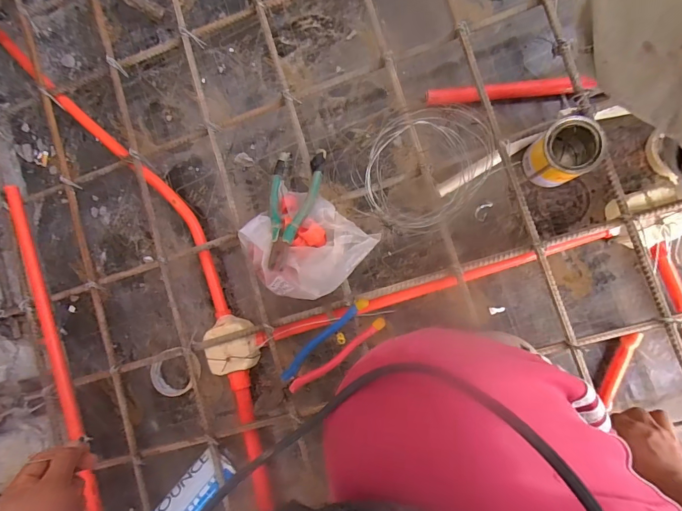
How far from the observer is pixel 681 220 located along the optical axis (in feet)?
1.914

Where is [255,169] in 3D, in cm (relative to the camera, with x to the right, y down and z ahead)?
(-16.2, -16.3, 73.5)

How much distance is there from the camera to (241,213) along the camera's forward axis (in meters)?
0.730

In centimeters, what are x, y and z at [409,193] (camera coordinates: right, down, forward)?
(12.2, -11.0, 69.5)

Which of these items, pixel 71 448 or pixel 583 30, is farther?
pixel 71 448

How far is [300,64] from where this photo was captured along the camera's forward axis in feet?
2.416

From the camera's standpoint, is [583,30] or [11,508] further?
[11,508]

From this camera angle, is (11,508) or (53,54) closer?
(11,508)

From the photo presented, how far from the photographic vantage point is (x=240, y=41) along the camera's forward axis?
0.759 metres

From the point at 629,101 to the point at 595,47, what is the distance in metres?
0.066

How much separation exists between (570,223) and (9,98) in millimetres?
1131

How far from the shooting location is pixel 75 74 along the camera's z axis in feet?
2.672

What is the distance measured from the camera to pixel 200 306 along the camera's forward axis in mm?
751

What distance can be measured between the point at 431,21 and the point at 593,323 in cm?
59.7

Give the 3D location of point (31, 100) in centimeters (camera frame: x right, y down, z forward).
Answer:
(-65.8, -32.9, 82.5)

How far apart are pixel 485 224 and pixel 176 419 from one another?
676 millimetres

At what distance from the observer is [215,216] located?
0.747 metres

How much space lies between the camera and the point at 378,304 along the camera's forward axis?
2.074 feet

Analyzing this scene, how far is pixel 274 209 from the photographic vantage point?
663mm

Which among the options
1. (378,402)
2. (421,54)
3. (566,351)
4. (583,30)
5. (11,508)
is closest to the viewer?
(378,402)

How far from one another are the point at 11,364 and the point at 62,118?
1.598ft

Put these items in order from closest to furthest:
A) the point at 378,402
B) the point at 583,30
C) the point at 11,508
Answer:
the point at 378,402
the point at 583,30
the point at 11,508

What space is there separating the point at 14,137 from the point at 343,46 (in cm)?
72.3
